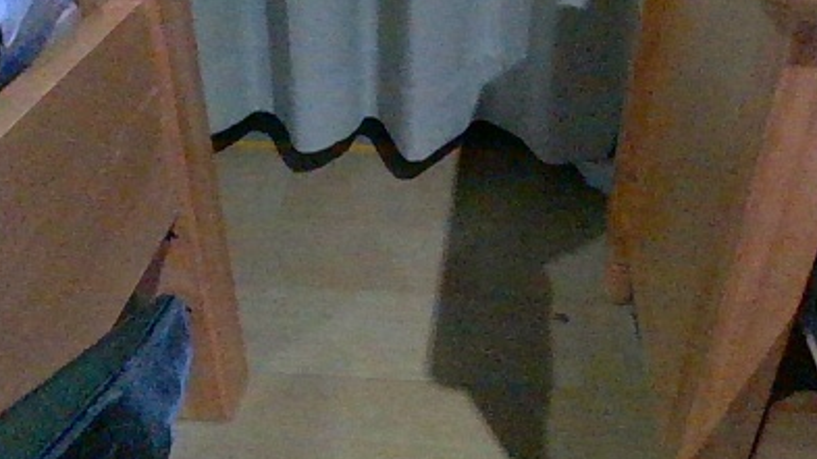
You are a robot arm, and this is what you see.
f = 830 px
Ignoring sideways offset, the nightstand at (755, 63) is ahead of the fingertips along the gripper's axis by 26.1 cm.
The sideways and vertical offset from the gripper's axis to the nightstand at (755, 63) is 13.1 cm right and 7.8 cm down.
